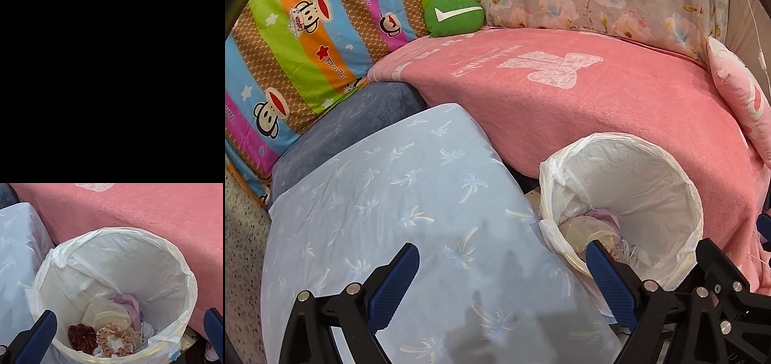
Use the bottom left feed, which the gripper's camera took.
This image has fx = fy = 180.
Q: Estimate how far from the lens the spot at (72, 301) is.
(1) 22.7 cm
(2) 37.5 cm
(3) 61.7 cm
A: (2) 37.5 cm
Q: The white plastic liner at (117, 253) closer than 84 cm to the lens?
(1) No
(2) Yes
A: (2) Yes
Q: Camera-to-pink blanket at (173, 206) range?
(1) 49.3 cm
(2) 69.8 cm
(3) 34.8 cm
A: (3) 34.8 cm
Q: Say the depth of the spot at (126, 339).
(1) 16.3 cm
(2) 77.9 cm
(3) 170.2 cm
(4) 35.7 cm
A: (4) 35.7 cm
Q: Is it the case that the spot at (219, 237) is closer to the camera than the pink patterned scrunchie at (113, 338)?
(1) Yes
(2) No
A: (1) Yes
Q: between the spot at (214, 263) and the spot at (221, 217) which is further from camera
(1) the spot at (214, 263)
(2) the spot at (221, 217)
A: (2) the spot at (221, 217)
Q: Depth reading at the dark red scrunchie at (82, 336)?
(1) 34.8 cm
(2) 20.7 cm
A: (1) 34.8 cm
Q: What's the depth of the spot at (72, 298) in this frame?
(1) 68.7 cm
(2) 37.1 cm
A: (2) 37.1 cm
